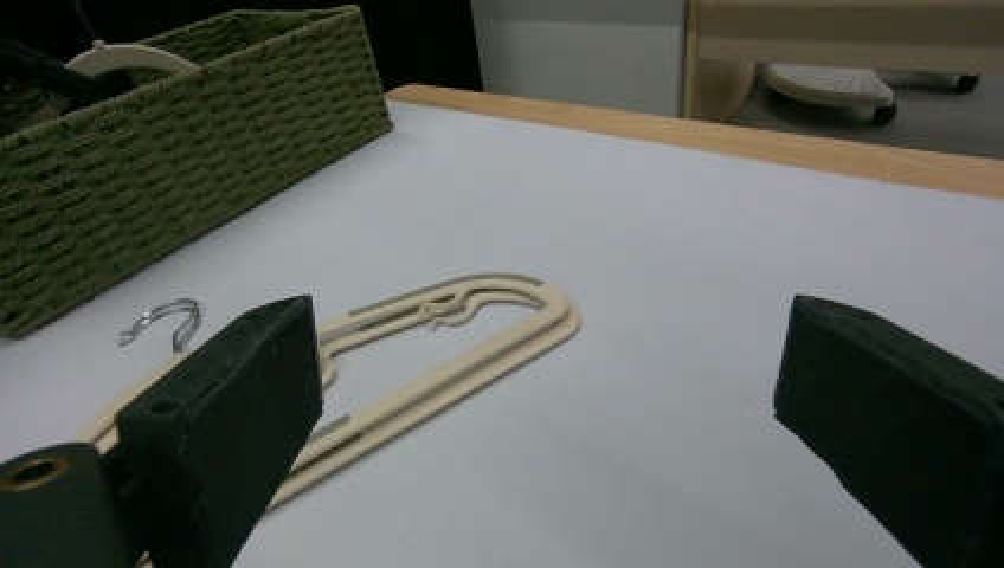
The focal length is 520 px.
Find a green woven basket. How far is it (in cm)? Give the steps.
Location: (145, 169)
Endpoints: (134, 91), (211, 229)
Apparent span = √((211 - 134)² + (229 - 91)²) = 158 px
Real span ≈ 11.6 cm
Distance = focal length · real span / apparent span = 520 · 11.6 / 158 = 38.2 cm
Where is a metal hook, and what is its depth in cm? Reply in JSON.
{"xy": [183, 304], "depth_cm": 36.7}
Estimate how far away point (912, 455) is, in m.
0.069
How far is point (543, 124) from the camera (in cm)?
54.4
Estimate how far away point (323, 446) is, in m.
0.240
